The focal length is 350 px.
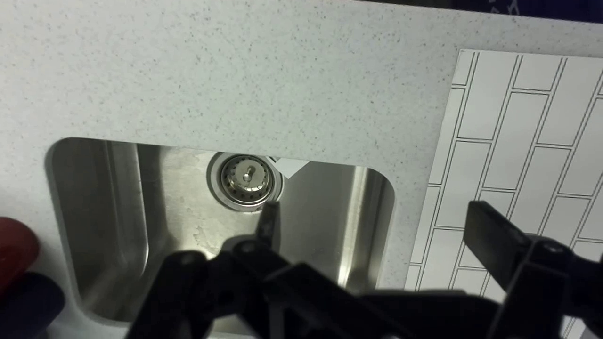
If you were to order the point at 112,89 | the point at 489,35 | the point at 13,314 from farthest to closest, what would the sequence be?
the point at 13,314 → the point at 112,89 → the point at 489,35

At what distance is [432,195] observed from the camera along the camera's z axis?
358 millimetres

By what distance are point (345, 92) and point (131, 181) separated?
0.38 m

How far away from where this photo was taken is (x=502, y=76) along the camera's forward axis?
0.30 metres

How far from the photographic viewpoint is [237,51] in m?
0.31

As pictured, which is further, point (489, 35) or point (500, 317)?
point (489, 35)

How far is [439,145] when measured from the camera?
335 millimetres

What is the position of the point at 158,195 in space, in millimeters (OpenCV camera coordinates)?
(-230, 39, 550)

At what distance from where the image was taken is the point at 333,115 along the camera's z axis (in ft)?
1.08

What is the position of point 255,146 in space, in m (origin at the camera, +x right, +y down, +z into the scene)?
(-0.048, -0.024, 0.348)

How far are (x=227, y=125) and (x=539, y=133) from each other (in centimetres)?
29.6

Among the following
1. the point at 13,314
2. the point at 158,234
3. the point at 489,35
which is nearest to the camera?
the point at 489,35

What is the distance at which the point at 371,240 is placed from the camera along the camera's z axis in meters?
0.53

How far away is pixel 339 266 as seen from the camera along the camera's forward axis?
1.868 ft

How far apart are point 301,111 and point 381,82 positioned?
78mm

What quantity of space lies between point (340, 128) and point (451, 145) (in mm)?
108

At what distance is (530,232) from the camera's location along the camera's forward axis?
0.37 m

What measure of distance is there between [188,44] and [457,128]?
26.1 centimetres

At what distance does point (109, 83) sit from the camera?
1.090 feet

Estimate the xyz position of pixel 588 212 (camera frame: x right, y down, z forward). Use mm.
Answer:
(292, 43, 353)

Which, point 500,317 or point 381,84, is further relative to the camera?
point 381,84

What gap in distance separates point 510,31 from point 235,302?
31.2cm
